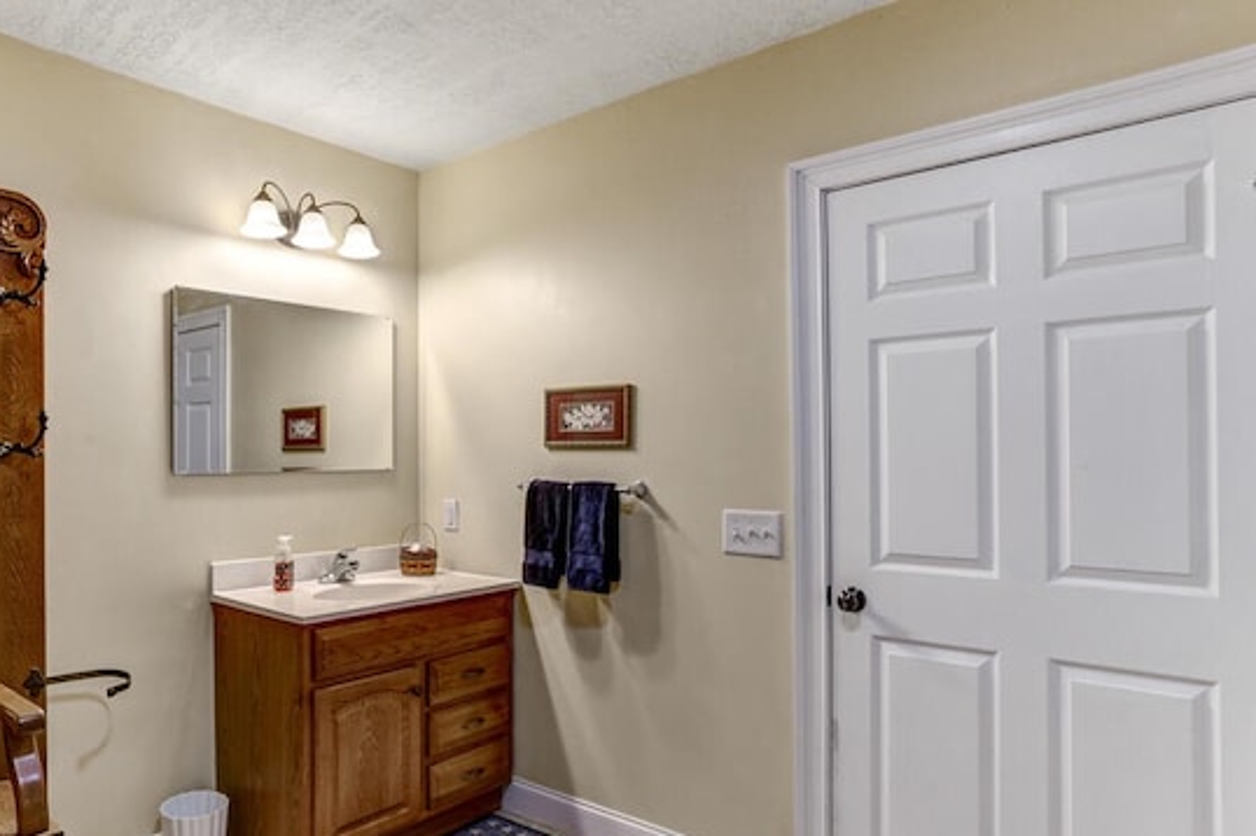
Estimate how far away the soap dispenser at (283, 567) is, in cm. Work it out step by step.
Edge pixels: (285, 534), (282, 593)
Real span ~ 19.5 cm
Span in pixels = sqrt((285 - 282)**2 + (593 - 534)**2) = 59 px
Focal length ~ 850 px
Distance = focal length * real span / span in pixels = 850 * 19.5 / 59 = 280.9 cm
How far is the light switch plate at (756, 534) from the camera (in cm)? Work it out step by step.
Edge pixels: (721, 534), (783, 534)
Real span ~ 17.5 cm
Span in pixels = 783 - 721 = 62 px
Distance = focal length * real span / span in pixels = 850 * 17.5 / 62 = 239.9 cm
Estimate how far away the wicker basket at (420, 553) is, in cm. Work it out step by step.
Edge pixels: (418, 523), (418, 577)
Real span ~ 19.8 cm
Span in pixels = 577 - 523 = 54 px
Distance = focal length * real span / span in pixels = 850 * 19.8 / 54 = 311.7 cm
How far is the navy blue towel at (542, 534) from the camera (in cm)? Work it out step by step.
Edge pixels: (546, 479), (542, 588)
Real span ~ 36.1 cm
Span in pixels = sqrt((546 - 542)**2 + (588 - 479)**2) = 109 px
Distance = focal length * real span / span in pixels = 850 * 36.1 / 109 = 281.5 cm
